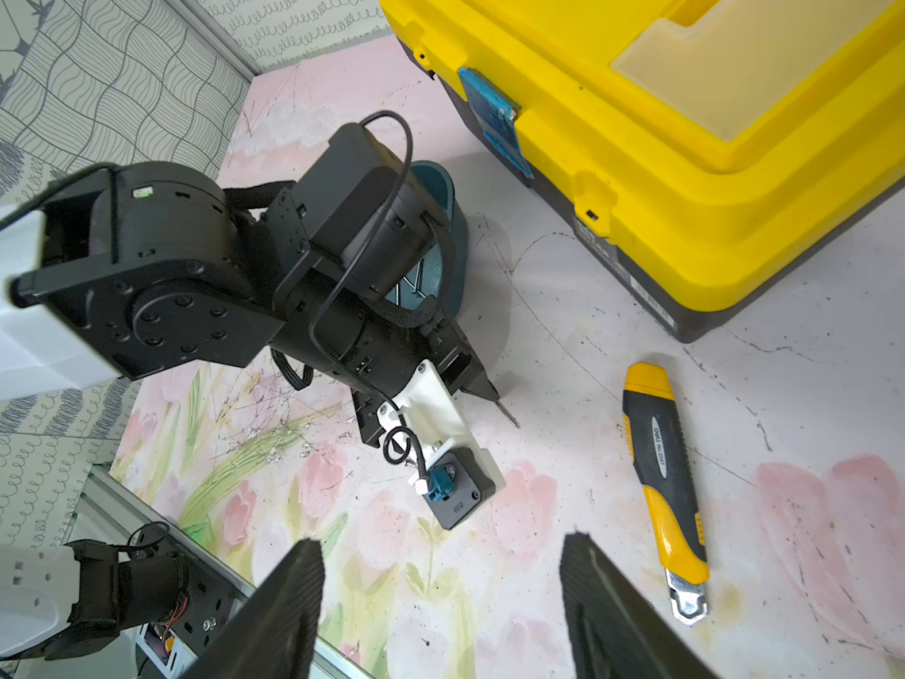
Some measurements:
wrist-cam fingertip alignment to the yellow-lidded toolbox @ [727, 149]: 109 mm to the right, 82 mm up
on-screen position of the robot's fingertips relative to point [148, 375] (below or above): below
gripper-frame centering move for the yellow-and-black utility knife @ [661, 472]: 150 mm to the right, 106 mm down
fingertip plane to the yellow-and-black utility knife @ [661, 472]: 136 mm
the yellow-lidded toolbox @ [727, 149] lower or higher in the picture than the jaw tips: higher
